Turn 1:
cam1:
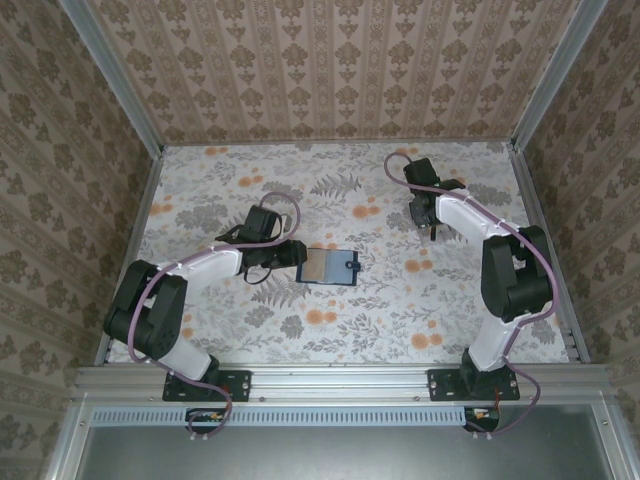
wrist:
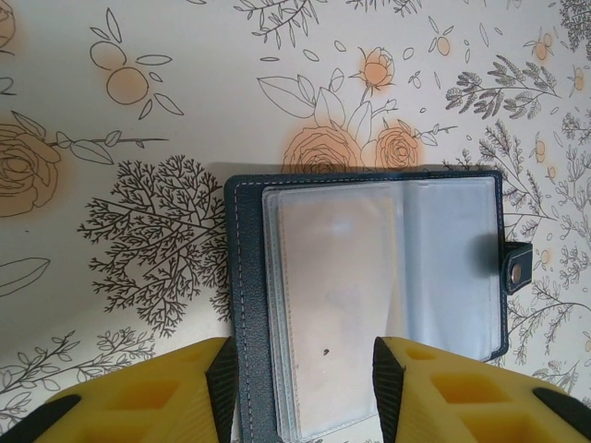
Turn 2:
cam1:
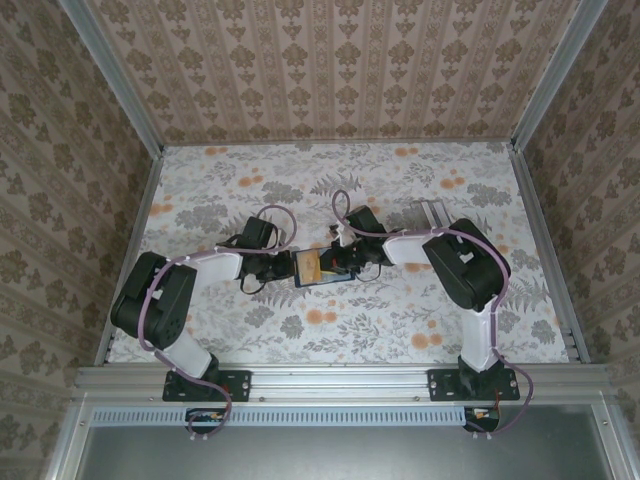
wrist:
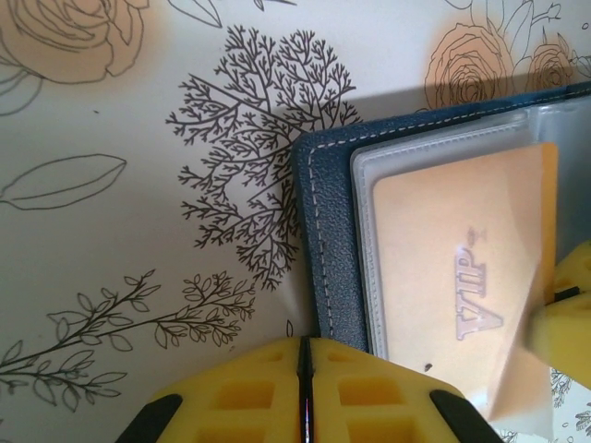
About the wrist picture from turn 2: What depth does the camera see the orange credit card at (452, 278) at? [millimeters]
101 mm.
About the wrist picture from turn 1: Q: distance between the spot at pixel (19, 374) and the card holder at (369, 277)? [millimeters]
121 mm.
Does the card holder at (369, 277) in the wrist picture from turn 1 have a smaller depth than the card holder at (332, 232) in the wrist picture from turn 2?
Nope.
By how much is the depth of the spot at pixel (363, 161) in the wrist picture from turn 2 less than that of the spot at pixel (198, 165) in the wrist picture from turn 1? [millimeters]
41 mm.
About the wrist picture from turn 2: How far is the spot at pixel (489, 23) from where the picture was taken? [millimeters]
110 mm.
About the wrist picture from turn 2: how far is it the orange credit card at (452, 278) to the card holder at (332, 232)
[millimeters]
42 mm.
